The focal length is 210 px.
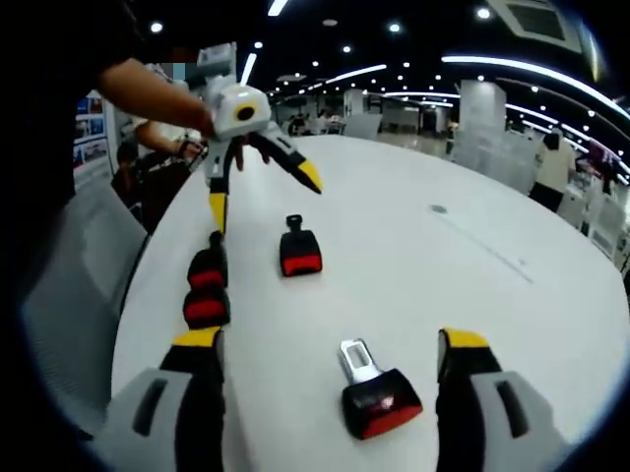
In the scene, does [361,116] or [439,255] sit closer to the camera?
[439,255]

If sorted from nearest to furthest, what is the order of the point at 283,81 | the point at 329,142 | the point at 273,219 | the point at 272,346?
the point at 272,346 < the point at 273,219 < the point at 329,142 < the point at 283,81

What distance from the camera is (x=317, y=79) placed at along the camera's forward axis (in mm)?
4764

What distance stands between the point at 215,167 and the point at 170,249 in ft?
0.650

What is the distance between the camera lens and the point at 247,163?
0.827 meters

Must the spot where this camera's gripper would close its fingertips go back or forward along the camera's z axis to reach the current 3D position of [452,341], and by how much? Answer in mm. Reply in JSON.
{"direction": "back", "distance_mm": 46}

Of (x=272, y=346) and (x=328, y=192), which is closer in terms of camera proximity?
(x=272, y=346)

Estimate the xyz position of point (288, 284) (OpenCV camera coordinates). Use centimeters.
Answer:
(-3.9, 5.1, 23.7)

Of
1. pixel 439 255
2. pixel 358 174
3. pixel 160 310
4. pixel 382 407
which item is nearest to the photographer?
pixel 382 407

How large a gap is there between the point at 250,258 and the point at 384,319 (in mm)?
194

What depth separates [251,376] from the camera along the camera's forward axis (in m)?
0.143

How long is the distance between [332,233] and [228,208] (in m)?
0.254

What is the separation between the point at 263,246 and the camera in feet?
0.992

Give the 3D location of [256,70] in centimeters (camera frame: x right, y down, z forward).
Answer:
(-169.8, -438.8, 378.1)

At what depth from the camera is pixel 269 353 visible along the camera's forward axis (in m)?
0.163

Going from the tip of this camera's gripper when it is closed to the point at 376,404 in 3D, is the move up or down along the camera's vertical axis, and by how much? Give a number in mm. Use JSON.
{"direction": "down", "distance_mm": 44}

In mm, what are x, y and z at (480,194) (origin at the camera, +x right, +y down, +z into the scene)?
(483, -142, 487)

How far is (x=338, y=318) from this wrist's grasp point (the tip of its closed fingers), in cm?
7.2

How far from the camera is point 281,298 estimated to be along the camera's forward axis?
0.219 metres

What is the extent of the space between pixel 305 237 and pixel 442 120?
5960mm

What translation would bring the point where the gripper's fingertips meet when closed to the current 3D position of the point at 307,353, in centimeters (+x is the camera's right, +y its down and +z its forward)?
(-1.7, 3.8, 3.9)

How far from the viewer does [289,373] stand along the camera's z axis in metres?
0.148

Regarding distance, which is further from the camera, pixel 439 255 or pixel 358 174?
pixel 358 174

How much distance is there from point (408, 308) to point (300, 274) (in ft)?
0.429

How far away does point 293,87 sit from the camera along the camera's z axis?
4.979 meters

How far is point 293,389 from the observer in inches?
5.31

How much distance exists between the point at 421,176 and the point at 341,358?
2.003 ft
